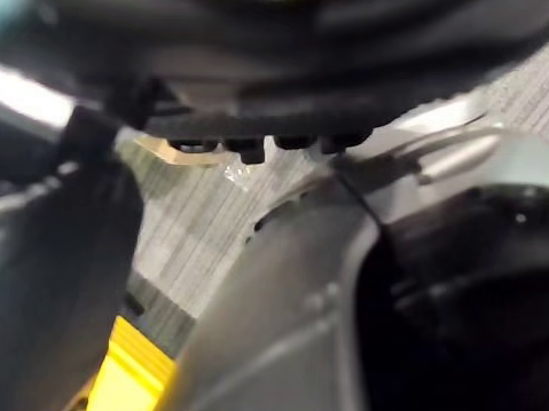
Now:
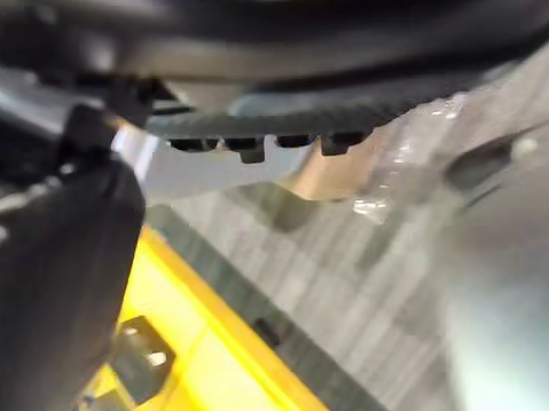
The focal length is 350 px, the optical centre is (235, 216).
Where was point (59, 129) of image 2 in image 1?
moved
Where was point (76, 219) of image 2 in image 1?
on the gripper
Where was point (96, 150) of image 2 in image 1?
on the gripper
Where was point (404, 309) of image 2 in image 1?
hidden
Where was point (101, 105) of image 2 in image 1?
on the gripper
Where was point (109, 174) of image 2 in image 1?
on the gripper
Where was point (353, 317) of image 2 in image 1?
[216, 279]
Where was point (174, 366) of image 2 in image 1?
hidden
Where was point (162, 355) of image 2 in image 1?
out of view
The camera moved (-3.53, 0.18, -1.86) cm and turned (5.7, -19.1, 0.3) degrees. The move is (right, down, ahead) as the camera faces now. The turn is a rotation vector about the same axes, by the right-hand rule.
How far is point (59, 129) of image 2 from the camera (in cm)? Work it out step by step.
Match in image 1: it moved, so can't triangulate
Depth: about 5.2 cm
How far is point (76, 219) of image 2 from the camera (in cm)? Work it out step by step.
Match in image 1: it moves with the camera, so can't triangulate
Depth: about 5.4 cm
